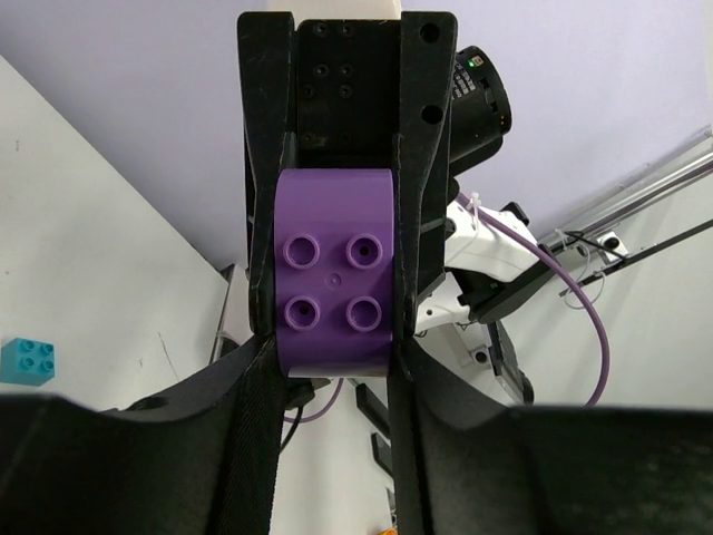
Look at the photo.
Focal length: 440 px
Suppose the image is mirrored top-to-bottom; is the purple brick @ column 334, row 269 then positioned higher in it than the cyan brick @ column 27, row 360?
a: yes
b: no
b
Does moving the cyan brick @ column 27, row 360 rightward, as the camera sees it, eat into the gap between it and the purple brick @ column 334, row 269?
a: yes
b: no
a
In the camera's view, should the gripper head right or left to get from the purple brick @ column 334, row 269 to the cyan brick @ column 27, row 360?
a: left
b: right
a
